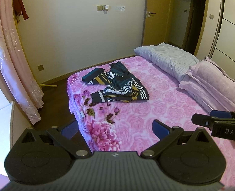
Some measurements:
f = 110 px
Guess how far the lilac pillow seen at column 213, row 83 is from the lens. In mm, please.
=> Looks like 594 mm.
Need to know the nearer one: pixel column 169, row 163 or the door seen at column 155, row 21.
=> Pixel column 169, row 163, I think.
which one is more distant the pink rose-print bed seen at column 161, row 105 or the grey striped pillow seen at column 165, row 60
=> The grey striped pillow is farther.
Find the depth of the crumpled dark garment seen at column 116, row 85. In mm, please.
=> Maybe 776 mm.
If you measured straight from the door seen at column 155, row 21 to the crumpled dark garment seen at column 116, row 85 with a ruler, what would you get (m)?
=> Best guess: 1.696 m.
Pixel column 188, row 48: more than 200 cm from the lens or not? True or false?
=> True
